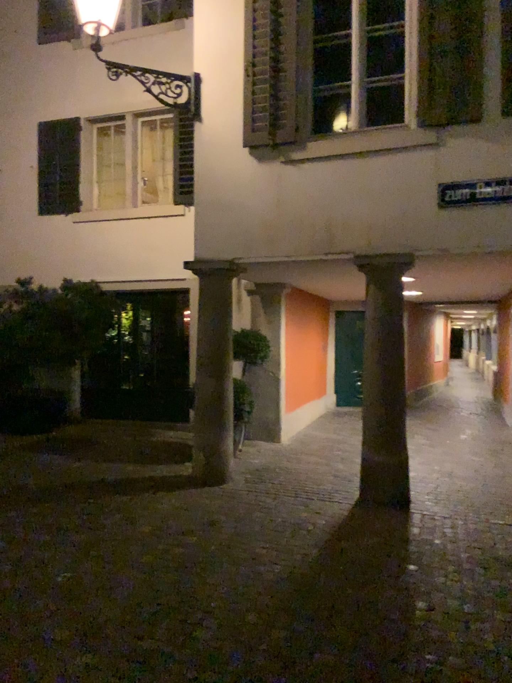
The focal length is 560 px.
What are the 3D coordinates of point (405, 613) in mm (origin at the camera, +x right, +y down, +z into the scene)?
(822, 1527, 3078)

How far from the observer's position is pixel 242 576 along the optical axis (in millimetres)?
3479

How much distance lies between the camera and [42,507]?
179 inches

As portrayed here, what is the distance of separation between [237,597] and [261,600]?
139 mm

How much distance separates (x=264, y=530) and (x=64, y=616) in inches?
64.7

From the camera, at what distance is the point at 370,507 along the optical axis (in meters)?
4.73

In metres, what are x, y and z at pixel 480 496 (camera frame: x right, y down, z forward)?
(1.97, 1.42, 4.93)

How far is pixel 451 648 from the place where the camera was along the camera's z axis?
2.78 m

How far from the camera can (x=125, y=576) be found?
3.44 m

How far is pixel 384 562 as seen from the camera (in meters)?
3.71

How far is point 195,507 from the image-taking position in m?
4.74

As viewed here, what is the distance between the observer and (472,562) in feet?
12.2

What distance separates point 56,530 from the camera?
4105 millimetres

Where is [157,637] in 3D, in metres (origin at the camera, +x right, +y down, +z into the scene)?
(-0.48, 1.51, 2.80)
